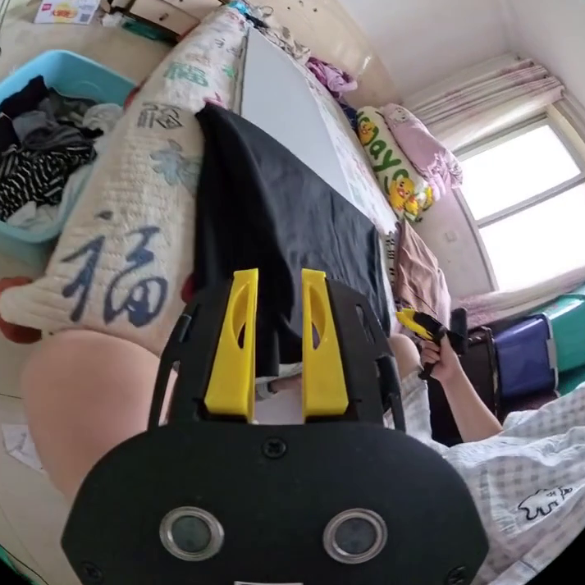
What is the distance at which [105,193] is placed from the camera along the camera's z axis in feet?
0.568

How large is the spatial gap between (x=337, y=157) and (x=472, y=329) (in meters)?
1.458

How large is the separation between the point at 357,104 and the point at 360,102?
5.3 cm

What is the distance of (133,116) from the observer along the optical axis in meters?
0.218

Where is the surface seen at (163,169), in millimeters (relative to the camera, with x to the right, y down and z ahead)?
(-150, -141, 217)

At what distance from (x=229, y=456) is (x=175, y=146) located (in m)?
0.327

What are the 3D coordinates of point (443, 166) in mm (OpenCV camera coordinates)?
(1089, -857, 1268)

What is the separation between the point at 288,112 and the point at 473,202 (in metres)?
2.173

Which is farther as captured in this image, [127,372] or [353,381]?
[127,372]

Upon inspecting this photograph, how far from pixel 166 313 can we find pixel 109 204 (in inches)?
4.96

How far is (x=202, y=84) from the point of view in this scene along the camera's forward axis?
31.8 cm

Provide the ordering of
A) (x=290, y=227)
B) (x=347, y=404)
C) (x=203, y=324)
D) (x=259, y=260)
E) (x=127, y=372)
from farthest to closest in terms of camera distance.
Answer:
1. (x=290, y=227)
2. (x=259, y=260)
3. (x=127, y=372)
4. (x=203, y=324)
5. (x=347, y=404)

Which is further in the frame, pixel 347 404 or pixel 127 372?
pixel 127 372

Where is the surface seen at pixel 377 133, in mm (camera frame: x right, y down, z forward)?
(695, -1239, 1480)

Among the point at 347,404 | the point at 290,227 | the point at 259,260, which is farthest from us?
the point at 290,227

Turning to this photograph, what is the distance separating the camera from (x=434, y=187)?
4.730 feet

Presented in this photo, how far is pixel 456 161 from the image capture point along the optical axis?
1.270m

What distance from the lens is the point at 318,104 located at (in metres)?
1.034

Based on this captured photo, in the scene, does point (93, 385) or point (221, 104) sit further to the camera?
point (221, 104)

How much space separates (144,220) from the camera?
0.189 m

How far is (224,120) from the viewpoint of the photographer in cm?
25.8

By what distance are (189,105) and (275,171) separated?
0.192m

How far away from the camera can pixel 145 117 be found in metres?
0.222
